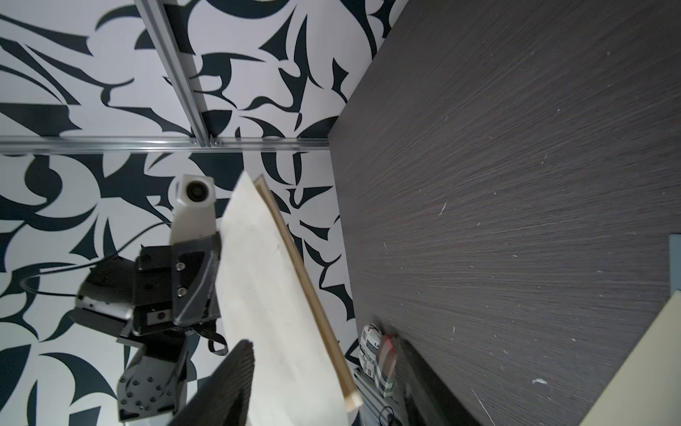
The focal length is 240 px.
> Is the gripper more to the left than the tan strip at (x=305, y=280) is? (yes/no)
no
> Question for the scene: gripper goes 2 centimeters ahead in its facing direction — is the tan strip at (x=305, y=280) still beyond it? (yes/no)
yes
